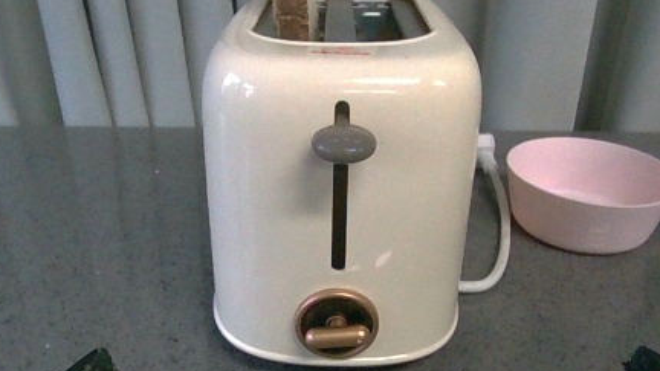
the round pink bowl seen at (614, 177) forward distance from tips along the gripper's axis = 34.6 centimetres
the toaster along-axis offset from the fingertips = 13.3 centimetres
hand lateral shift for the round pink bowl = right 22.9 centimetres
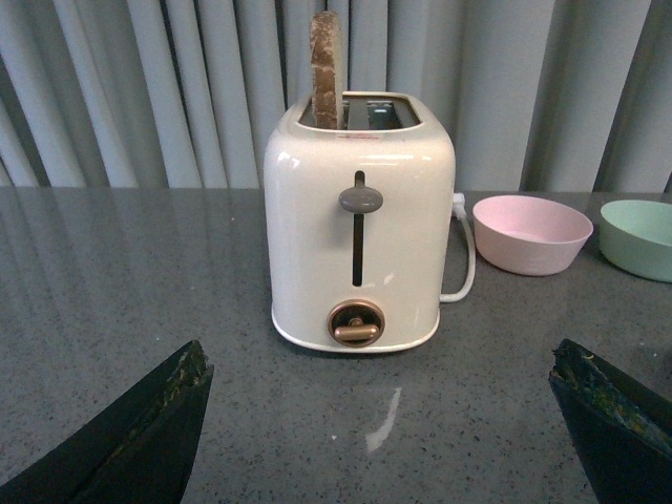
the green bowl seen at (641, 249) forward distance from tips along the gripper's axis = 27.0 centimetres
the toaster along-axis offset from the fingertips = 13.2 centimetres
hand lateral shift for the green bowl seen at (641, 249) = right 28.4 centimetres
